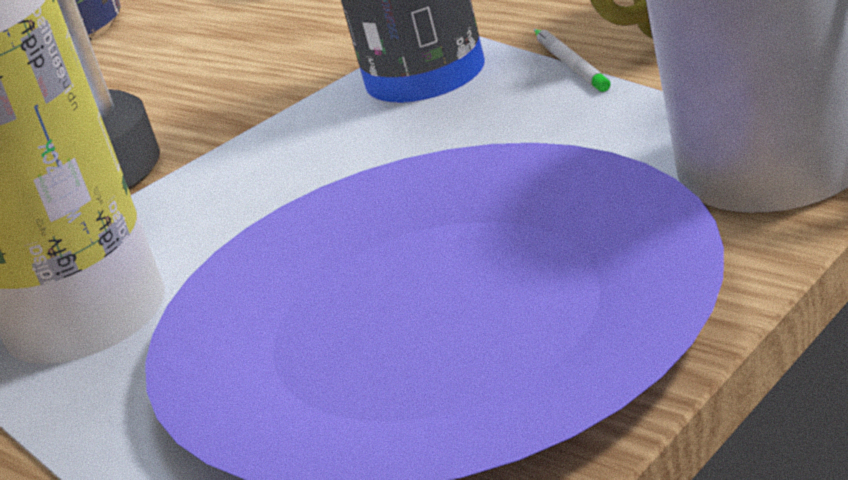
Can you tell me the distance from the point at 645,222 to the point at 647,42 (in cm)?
19.7

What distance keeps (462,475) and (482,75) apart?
13.27 inches

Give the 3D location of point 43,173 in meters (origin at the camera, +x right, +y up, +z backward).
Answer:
(-0.155, 0.027, -0.661)

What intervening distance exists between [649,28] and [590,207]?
7.17 inches

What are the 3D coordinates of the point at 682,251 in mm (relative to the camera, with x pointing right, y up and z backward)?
(102, -5, -642)

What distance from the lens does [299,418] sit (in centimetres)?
61.6

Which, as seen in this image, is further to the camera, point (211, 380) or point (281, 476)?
point (211, 380)

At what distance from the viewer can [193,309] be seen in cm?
69.0

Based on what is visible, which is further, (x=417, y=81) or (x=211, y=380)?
(x=417, y=81)

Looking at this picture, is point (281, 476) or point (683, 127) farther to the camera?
point (683, 127)

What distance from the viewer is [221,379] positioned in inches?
25.38

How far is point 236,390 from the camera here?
0.637 meters

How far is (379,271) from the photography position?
2.292ft

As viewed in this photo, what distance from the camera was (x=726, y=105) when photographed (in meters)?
0.653

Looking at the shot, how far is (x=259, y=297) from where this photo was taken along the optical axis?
69.4cm

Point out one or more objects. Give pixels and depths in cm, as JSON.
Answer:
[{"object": "plate", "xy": [435, 315], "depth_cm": 66.0}]

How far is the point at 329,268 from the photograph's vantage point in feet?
2.328

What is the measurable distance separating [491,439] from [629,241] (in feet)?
0.426
